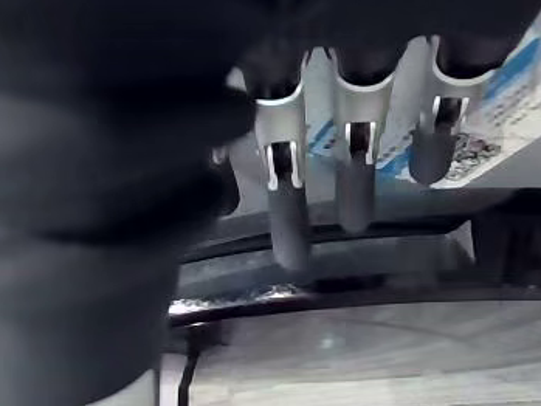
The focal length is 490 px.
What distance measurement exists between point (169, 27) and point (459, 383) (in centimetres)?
88.7

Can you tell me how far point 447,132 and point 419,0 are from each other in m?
0.072

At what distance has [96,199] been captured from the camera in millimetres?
54

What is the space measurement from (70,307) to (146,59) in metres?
0.030

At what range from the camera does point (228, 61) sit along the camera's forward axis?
6.1cm

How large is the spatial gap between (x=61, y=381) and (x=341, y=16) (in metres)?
0.064

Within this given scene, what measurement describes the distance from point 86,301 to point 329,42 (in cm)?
5.4

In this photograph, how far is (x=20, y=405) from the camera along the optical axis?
6.2cm

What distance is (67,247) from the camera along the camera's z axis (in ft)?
0.181

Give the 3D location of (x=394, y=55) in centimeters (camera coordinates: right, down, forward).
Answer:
(2.8, -3.3, 11.8)

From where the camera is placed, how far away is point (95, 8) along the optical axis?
47 mm

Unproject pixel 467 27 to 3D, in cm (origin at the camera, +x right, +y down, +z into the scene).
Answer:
(3.1, -2.7, 8.0)

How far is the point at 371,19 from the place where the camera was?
76 millimetres

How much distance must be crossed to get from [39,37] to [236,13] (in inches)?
0.82

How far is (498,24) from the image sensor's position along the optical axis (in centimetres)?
8.1

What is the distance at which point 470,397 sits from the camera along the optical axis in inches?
30.84

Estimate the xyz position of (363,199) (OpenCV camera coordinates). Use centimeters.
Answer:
(3.0, -0.1, 16.1)

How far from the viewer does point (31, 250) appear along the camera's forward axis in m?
0.054
